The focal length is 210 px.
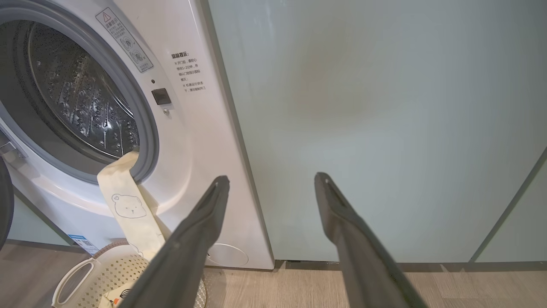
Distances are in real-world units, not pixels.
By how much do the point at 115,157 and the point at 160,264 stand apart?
563mm

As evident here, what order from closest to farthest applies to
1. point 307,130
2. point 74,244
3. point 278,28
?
point 278,28 → point 307,130 → point 74,244

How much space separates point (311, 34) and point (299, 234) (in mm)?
360

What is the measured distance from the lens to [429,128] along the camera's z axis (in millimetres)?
266

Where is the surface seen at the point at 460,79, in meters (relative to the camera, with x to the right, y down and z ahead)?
(0.212, -0.087, 0.228)

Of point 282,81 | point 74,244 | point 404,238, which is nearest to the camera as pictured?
point 282,81

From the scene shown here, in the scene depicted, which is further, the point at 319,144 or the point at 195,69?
the point at 319,144

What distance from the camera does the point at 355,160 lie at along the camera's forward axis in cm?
30.7

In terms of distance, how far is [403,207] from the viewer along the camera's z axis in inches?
13.96

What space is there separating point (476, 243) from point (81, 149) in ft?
2.88

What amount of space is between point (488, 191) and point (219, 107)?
1.419 ft

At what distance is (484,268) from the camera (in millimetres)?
480

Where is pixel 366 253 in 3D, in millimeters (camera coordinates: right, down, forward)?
(30, 32, 67)

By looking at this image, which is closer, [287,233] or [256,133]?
[256,133]

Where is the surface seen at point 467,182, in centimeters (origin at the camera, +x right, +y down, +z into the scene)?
(29.8, 4.0, 30.9)

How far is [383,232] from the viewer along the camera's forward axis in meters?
0.40

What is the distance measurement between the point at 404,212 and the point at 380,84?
0.24 meters

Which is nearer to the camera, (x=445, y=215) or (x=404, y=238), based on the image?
(x=445, y=215)

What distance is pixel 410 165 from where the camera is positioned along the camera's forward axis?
11.93 inches

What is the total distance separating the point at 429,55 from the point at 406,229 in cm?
31.1

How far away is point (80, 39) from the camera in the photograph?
261mm

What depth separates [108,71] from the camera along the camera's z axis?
28.3cm

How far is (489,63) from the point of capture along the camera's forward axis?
0.21 m
